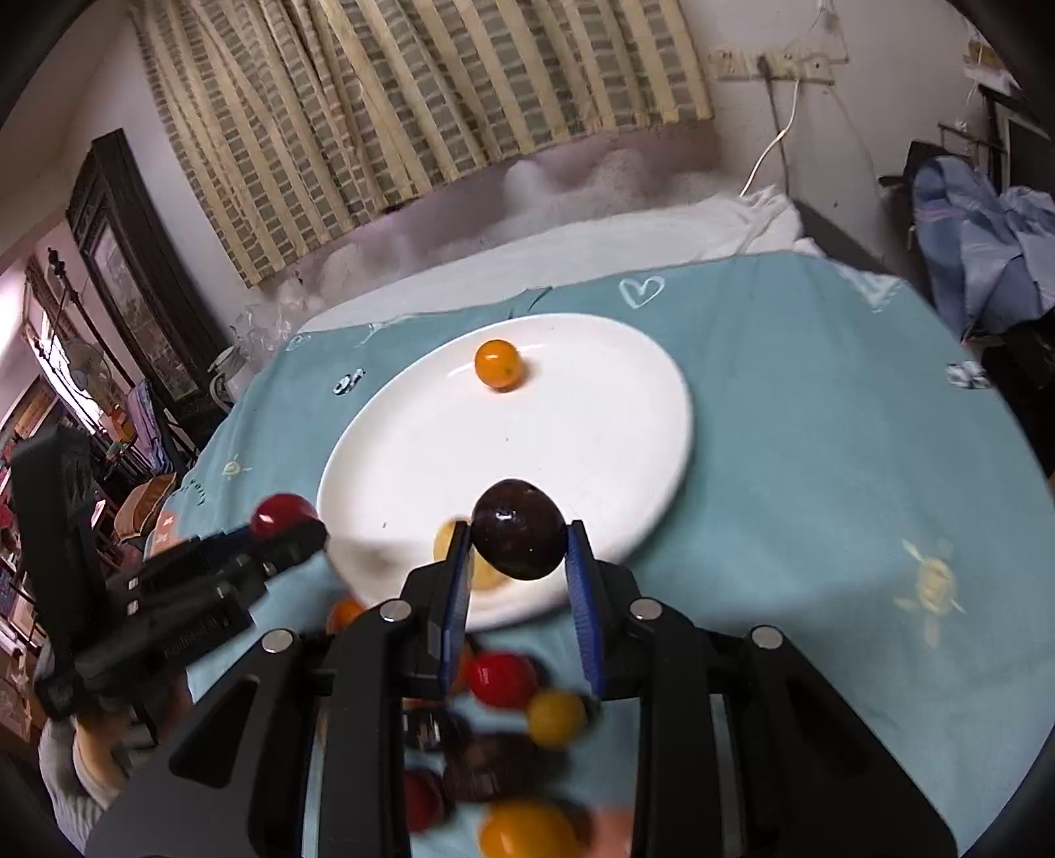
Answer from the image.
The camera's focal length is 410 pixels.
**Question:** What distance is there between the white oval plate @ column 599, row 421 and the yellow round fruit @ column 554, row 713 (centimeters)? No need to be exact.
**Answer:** They're about 18 cm apart.

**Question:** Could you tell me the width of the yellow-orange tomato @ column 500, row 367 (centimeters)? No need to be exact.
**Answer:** About 4 cm, judging by the image.

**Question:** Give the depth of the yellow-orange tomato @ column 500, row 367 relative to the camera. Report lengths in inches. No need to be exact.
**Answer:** Depth: 12 in.

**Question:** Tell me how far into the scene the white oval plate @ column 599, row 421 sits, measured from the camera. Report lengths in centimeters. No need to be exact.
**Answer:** The camera is 26 cm from the white oval plate @ column 599, row 421.

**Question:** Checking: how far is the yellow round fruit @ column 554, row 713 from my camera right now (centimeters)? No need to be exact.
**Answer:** 14 cm or so.

